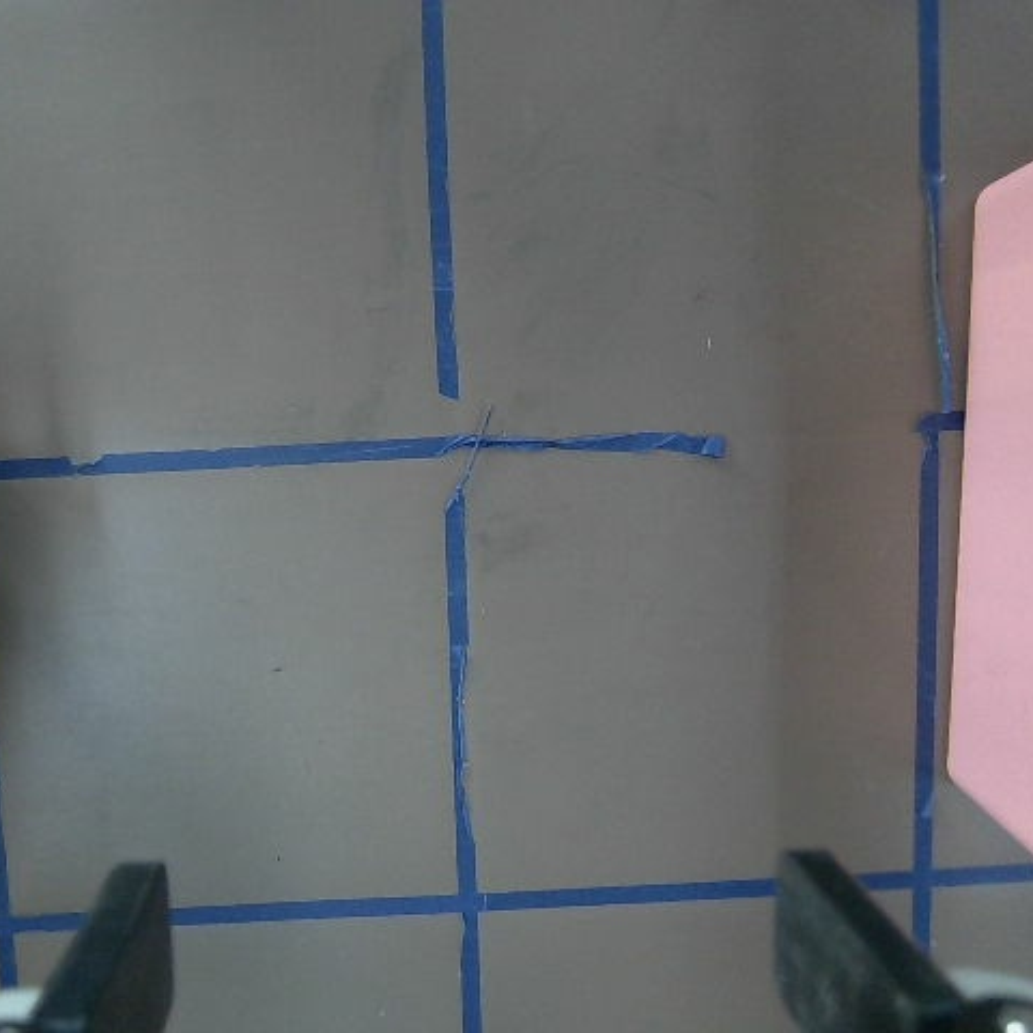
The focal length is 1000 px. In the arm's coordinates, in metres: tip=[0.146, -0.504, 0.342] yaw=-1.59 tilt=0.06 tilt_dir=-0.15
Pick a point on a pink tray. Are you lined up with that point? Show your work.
Pink tray: at (1012, 747)
Going straight down, the gripper lands at: (417, 603)
Offset right in the image: about 0.264 m
Offset up in the image: about -0.064 m
Image right, in the arm's axes = (cos(yaw), sin(yaw)) = (cos(-1.59), sin(-1.59)) = (-0.019, -1.000)
Image up, in the arm's axes = (-sin(yaw), cos(yaw)) = (1.000, -0.019)
Move = offset right * image right + offset up * image up = 0.264 * (-0.019, -1.000) + (-0.064) * (1.000, -0.019) = (-0.069, -0.263) m
Target = tip + move = (0.146, -0.504) + (-0.069, -0.263) = (0.077, -0.767) m
Length of the move = sqrt((-0.069)^2 + (-0.263)^2) = 0.272 m
Lined up (within 0.02 m)? 0.272 >= 0.02, so no
